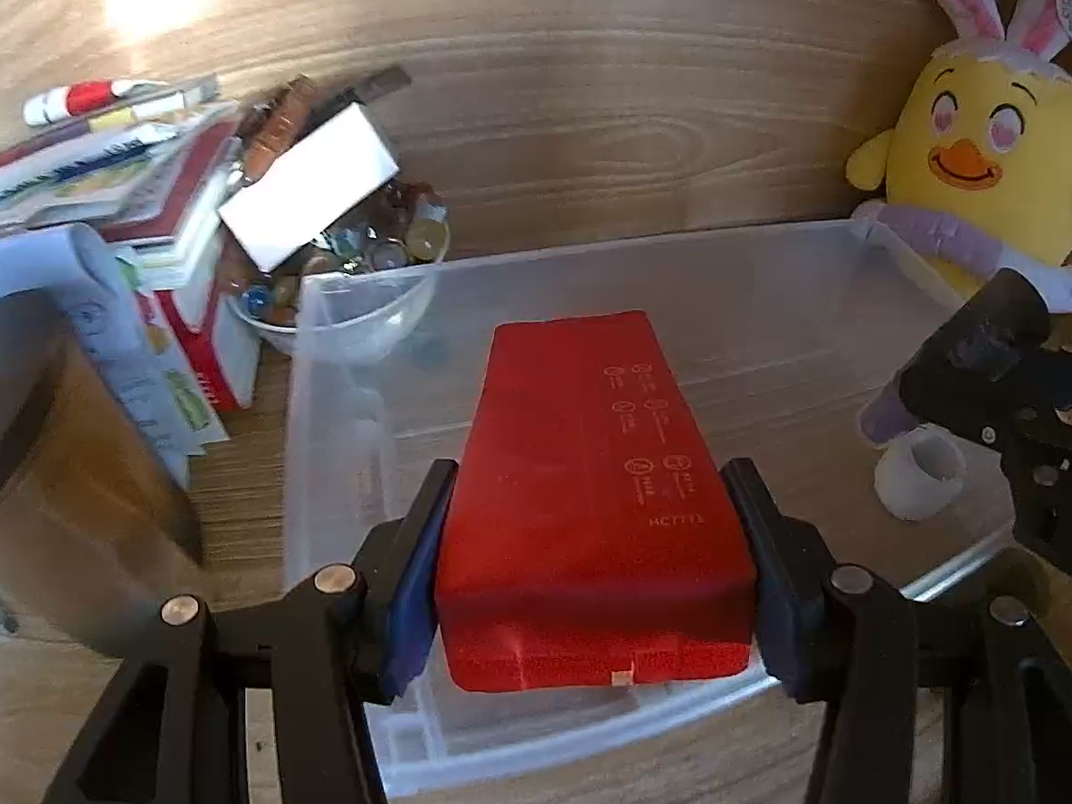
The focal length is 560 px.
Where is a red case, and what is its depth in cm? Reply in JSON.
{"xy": [592, 553], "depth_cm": 8.7}
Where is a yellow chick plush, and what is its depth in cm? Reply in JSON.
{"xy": [990, 161], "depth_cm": 24.5}
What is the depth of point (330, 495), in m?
0.148
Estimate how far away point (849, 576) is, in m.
0.073
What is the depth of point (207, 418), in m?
0.200
